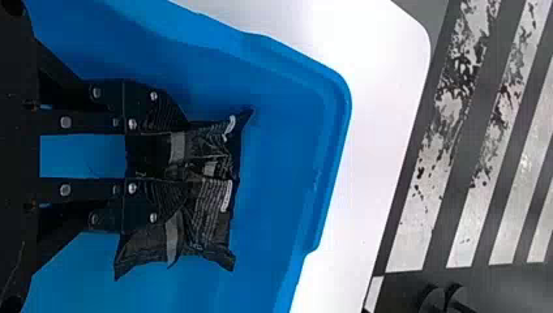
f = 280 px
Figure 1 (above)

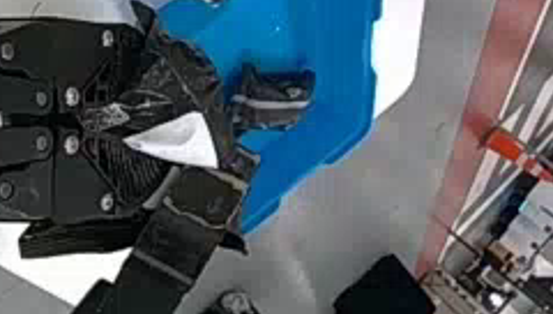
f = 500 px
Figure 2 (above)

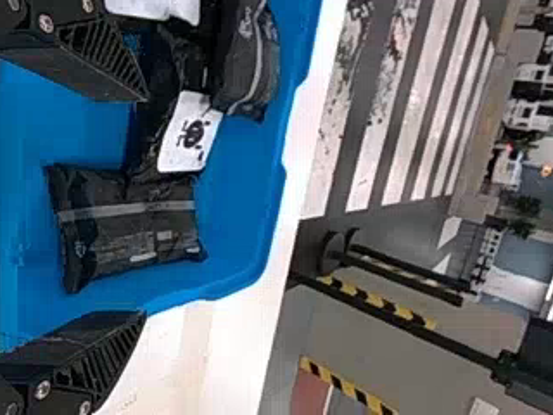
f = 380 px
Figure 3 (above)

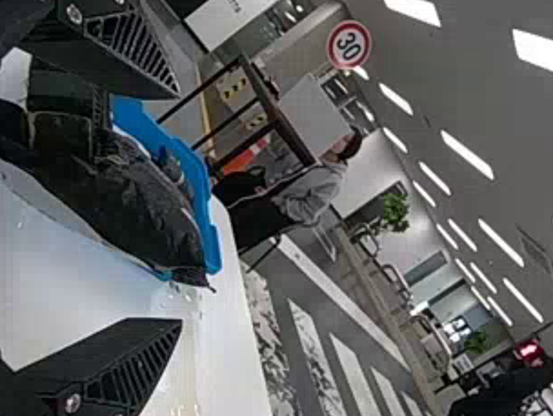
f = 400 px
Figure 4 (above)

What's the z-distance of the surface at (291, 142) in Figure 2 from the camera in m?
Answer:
Maybe 0.65 m.
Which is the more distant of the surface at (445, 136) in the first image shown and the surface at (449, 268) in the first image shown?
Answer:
It would be the surface at (449, 268) in the first image shown.
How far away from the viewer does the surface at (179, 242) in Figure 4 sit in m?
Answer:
It's 0.49 m away.
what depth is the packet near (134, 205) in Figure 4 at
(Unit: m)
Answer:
Looks like 0.44 m.
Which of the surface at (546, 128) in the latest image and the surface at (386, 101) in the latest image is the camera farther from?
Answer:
The surface at (386, 101) in the latest image.
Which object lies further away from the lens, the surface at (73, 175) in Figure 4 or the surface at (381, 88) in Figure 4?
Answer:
Probably the surface at (381, 88) in Figure 4.
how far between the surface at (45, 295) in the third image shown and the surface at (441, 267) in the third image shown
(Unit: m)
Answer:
About 8.01 m apart.
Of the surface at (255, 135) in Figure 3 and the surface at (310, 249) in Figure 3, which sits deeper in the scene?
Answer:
The surface at (310, 249) in Figure 3.
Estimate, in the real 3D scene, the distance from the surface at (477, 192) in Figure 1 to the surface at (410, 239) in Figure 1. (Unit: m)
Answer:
The distance is about 0.81 m.
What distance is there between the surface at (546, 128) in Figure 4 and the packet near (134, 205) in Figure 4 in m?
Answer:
It comes to 4.00 m.
